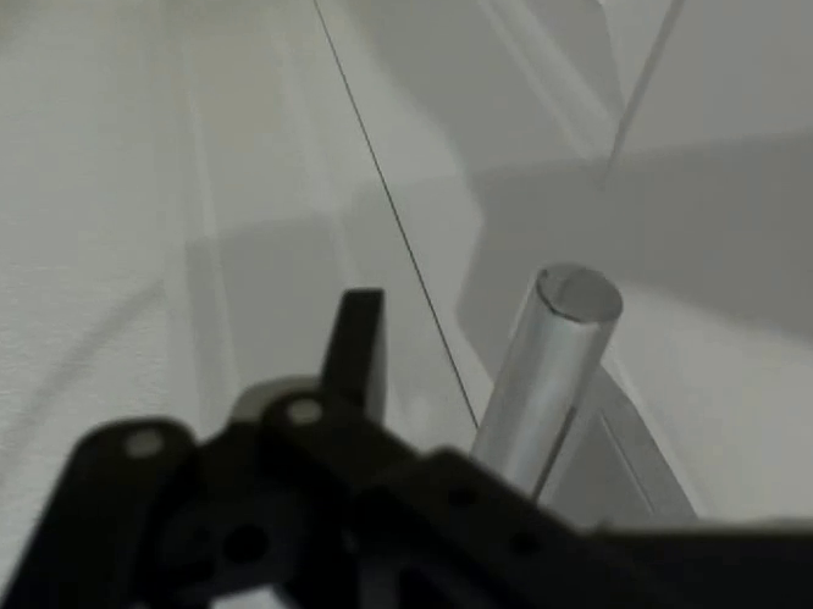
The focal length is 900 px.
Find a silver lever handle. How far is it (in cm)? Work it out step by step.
Pixel: (546, 380)
Opposite edges: (504, 358), (581, 391)
Size in the image = √((581 − 504)² + (391 − 358)²) = 84 px
Actual size ≈ 1.8 cm
Depth = focal length × actual size ÷ size in the image = 900 × 1.8 ÷ 84 = 19.3 cm
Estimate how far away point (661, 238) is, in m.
0.265
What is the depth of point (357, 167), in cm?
49.1
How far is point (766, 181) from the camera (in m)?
0.225
